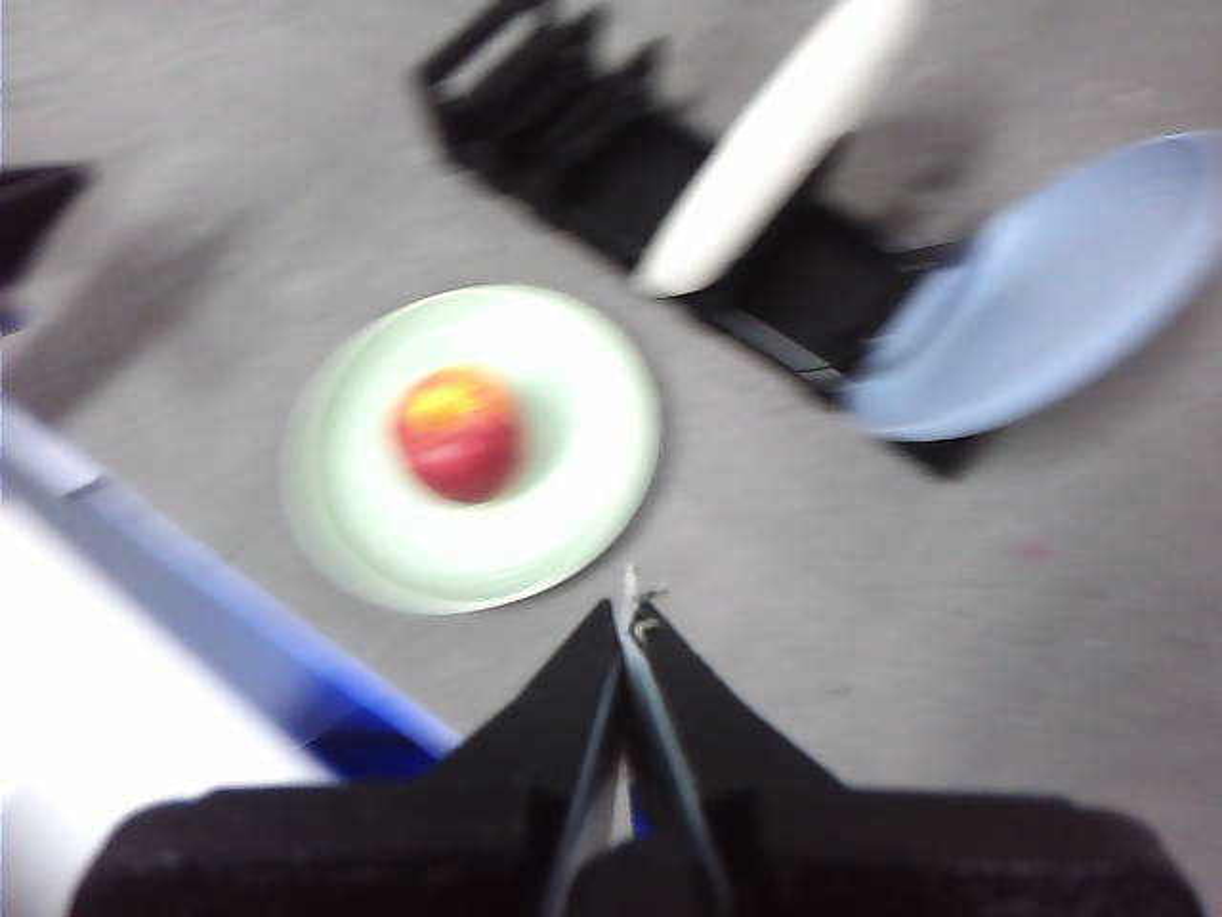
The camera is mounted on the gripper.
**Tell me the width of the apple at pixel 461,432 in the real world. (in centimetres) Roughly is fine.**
To fit around the apple at pixel 461,432, the fingers should spread 7 cm.

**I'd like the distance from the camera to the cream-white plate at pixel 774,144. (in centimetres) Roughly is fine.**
The camera is separated from the cream-white plate at pixel 774,144 by 37 cm.

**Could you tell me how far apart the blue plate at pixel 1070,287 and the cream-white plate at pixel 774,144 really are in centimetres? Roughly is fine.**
The distance of the blue plate at pixel 1070,287 from the cream-white plate at pixel 774,144 is about 18 cm.

